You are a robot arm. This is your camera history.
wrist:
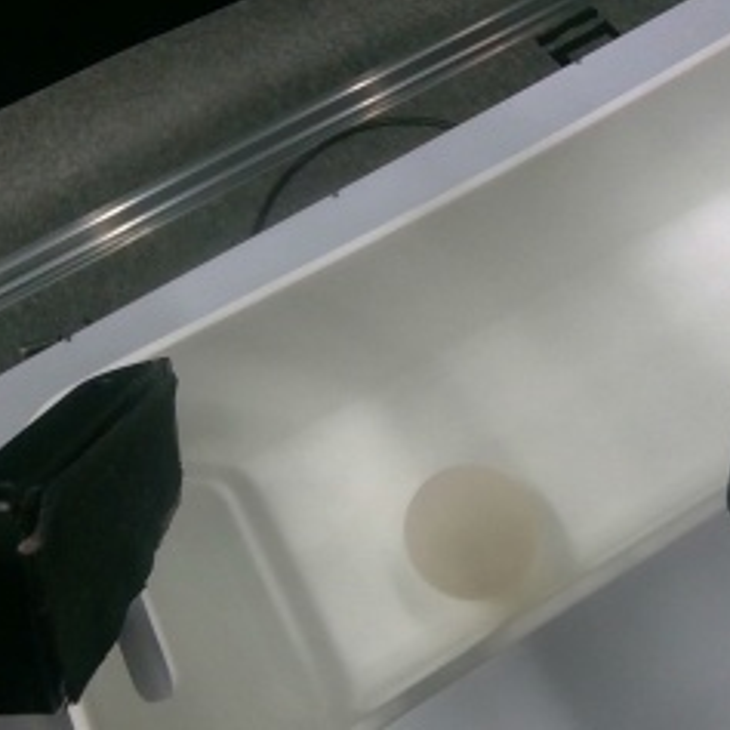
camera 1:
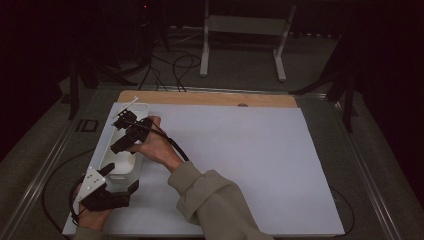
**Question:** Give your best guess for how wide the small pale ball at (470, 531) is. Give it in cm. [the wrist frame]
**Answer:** 4.5

